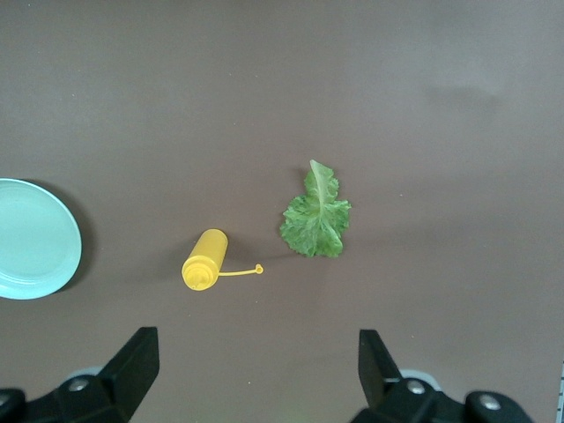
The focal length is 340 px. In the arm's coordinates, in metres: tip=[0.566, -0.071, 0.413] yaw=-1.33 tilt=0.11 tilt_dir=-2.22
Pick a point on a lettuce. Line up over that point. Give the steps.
Lettuce: at (315, 214)
Going straight down, the gripper lands at: (258, 199)
Gap right in the picture: about 0.094 m
Gap up in the picture: about -0.026 m
Picture right, in the arm's axes = (cos(yaw), sin(yaw)) = (cos(-1.33), sin(-1.33)) = (0.238, -0.971)
Picture up, in the arm's axes = (-sin(yaw), cos(yaw)) = (0.971, 0.238)
Move = gap right * picture right + gap up * picture up = 0.094 * (0.238, -0.971) + (-0.026) * (0.971, 0.238) = (-0.003, -0.097) m
Goal = tip + move = (0.566, -0.071) + (-0.003, -0.097) = (0.563, -0.168) m
Distance to move = sqrt((-0.003)^2 + (-0.097)^2) = 0.097 m
Lined up before the move (within 0.02 m)? 0.097 >= 0.02, so no
